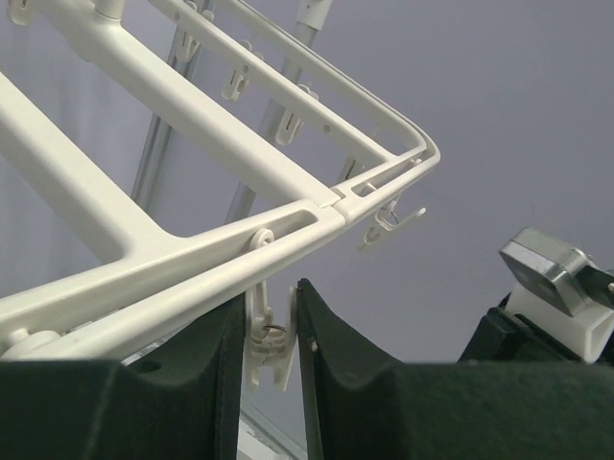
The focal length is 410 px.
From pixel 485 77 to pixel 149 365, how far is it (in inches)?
19.12

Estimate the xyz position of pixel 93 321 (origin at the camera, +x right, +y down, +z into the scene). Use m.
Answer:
(-0.044, 0.019, 0.081)

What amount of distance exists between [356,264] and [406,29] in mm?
292

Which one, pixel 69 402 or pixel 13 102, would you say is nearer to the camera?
pixel 69 402

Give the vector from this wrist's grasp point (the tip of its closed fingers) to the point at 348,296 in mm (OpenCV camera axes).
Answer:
(68, 70, 416)

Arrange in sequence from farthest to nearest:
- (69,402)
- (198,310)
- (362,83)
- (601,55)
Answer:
(362,83) > (601,55) > (198,310) > (69,402)

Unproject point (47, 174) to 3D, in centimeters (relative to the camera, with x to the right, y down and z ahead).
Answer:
(-7.0, -1.5, 10.6)

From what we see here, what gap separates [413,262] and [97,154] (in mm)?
479

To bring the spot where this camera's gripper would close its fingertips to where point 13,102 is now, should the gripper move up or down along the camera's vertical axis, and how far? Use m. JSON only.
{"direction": "up", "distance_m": 0.059}

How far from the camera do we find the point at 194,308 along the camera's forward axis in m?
0.096

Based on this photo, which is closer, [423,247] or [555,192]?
[555,192]

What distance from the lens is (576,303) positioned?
0.231m

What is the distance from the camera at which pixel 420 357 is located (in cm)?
53.5

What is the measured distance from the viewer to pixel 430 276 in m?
0.516

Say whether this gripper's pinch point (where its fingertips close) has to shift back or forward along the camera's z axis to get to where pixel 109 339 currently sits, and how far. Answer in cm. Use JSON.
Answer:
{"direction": "back", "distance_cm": 7.2}

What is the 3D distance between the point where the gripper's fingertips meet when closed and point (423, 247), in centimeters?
39.6

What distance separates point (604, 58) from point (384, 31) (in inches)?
8.80

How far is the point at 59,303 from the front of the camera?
75 mm

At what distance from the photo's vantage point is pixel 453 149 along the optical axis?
1.588 ft

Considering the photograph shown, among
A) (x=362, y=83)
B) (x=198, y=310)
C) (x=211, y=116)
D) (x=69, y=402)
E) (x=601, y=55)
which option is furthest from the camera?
(x=362, y=83)

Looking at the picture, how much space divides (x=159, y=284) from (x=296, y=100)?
18.9 centimetres

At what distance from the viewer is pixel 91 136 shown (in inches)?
22.70

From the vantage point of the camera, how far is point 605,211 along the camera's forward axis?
43.2 cm

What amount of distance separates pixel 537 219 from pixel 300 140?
0.302 metres

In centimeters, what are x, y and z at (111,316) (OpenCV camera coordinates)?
(-4.0, 1.8, 8.1)

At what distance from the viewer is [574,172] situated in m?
0.439

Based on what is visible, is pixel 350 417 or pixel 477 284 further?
pixel 477 284
